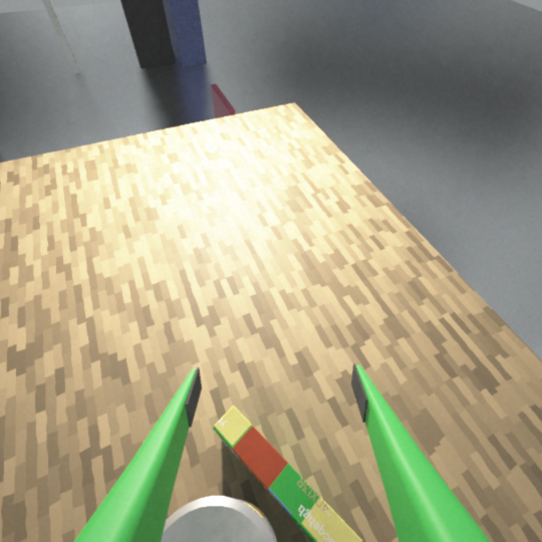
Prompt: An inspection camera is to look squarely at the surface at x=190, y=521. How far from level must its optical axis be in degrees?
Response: 90

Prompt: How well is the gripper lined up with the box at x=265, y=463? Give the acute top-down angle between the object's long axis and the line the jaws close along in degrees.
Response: 44

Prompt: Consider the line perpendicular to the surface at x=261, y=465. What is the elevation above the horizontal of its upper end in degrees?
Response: 90

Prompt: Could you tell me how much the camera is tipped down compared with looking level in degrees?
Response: 54

